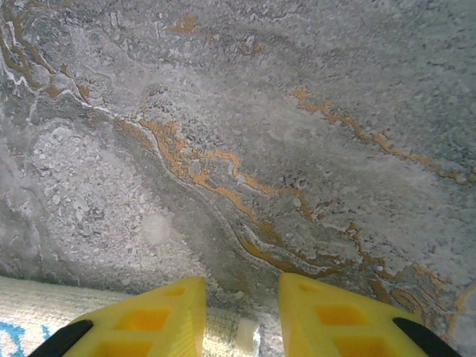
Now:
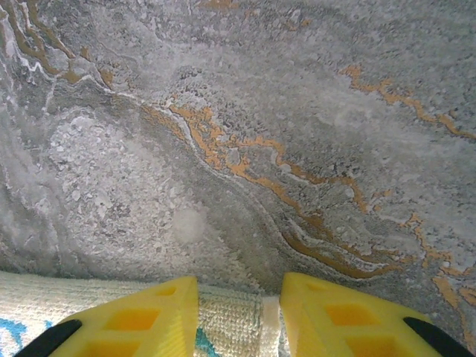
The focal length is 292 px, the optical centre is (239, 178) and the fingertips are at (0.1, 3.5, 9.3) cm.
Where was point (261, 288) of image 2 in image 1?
[219, 287]
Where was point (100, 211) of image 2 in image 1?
[77, 214]
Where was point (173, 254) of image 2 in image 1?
[142, 255]
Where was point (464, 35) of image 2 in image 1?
[394, 64]
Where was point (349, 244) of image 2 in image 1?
[297, 249]
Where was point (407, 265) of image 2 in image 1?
[347, 269]
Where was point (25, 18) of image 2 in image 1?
[11, 36]
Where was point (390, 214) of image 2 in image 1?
[332, 222]
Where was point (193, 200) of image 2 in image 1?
[160, 206]
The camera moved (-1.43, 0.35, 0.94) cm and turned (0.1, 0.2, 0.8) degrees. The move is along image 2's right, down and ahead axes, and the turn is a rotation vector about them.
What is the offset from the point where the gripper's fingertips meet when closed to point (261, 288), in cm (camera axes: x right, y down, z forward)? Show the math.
In image 1: (219, 287)
Lens distortion: small
Without the rotation = (219, 287) rotated by (-0.1, -0.2, -0.8) degrees = (219, 288)
Disparity in x = 219 - 261 = -42 px
Pixels from centre = 219 - 239 = -20 px
Depth = (focal length × move right - pixels from centre × move ahead) / disparity = (292 × (-1.43) - (-20) × 0.94) / (-42) = (-417.56 - (-18.8)) / (-42) = -398.76 / (-42) = 9.5 cm
Right of the camera = (x - centre x) × depth / focal length = (261 - 239) × 9.5 / 292 = 0.7 cm
Down from the camera = (y - centre y) × depth / focal length = (288 - 178) × 9.5 / 292 = 3.6 cm
From the fingertips = (right, down, depth) - fingertips = (0.7, 3.6, 9.5) - (0.1, 3.5, 9.3) = (0.6, 0.1, 0.2) cm
Between the fingers? yes
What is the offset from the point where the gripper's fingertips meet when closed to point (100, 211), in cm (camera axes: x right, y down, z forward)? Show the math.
In image 1: (77, 214)
Lens distortion: small
Without the rotation = (77, 214) rotated by (-0.1, -0.2, -0.8) degrees = (76, 217)
Disparity in x = 76 - 100 = -24 px
Pixels from centre = 76 - 239 = -163 px
Depth = (focal length × move right - pixels from centre × move ahead) / disparity = (292 × (-1.43) - (-163) × 0.94) / (-24) = (-417.56 - (-153.22)) / (-24) = -264.34 / (-24) = 11.0 cm
Right of the camera = (x - centre x) × depth / focal length = (100 - 239) × 11.0 / 292 = -5.2 cm
Down from the camera = (y - centre y) × depth / focal length = (211 - 178) × 11.0 / 292 = 1.2 cm
From the fingertips = (right, down, depth) - fingertips = (-5.2, 1.2, 11.0) - (0.1, 3.5, 9.3) = (-5.3, -2.3, 1.7) cm
Between the fingers? no
